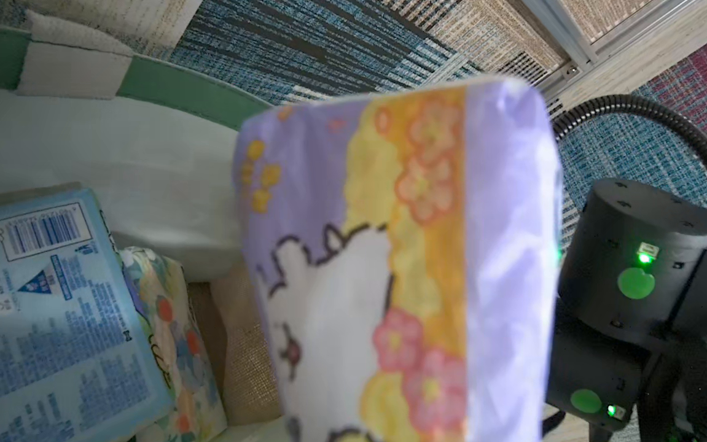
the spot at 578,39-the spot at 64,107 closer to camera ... the spot at 64,107
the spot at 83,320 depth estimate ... 249mm
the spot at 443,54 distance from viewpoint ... 580mm
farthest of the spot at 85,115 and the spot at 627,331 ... the spot at 85,115
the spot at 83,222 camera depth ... 265mm
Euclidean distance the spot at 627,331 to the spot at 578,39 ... 529mm
